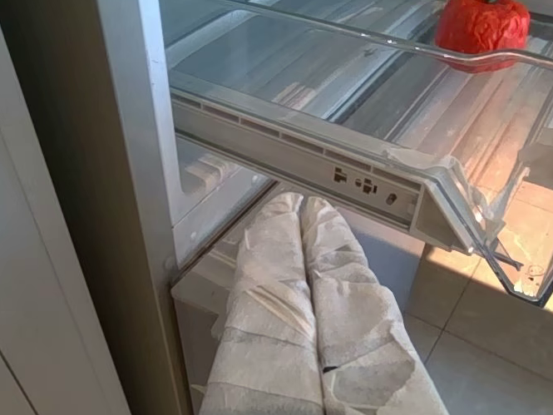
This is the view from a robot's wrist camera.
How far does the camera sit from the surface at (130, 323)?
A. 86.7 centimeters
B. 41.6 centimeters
B
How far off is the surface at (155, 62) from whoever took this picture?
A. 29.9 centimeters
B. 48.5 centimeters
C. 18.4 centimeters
A
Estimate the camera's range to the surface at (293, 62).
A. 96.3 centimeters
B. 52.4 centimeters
B
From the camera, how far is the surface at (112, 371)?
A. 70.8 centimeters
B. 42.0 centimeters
B
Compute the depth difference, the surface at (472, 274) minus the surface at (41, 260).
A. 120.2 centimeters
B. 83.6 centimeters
A
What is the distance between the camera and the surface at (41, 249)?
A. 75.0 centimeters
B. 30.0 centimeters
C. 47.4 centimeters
B
